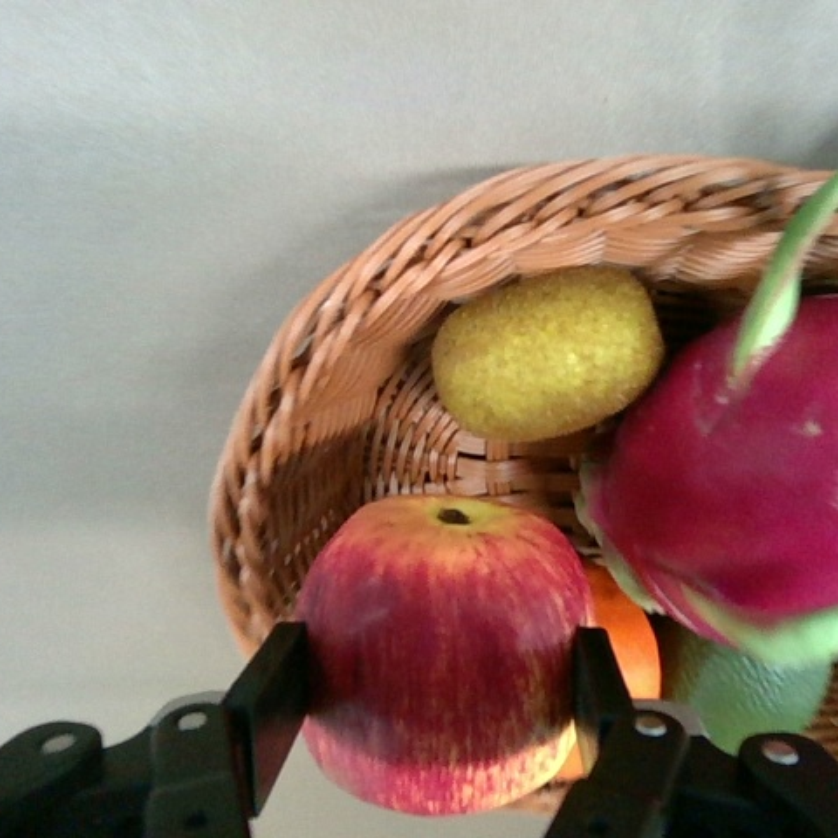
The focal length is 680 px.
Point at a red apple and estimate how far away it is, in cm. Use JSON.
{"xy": [442, 655], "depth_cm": 13.1}
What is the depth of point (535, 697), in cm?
13.4
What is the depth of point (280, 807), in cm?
34.9
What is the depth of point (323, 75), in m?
0.208
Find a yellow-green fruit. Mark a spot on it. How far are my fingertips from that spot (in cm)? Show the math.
Where the fingertips would meet: at (439, 682), depth ≈ 16.4 cm
Yellow-green fruit: at (547, 350), depth ≈ 17.4 cm
Forward = object depth − fingertip depth = 17.4 − 16.4 = 1.0 cm
Right of the fingertips ≈ 2.7 cm
Down from the fingertips ≈ -8.2 cm
Total distance = √(forward² + right² + down²) = √(1.0² + 2.7² + (-8.2)²) = 8.7 cm
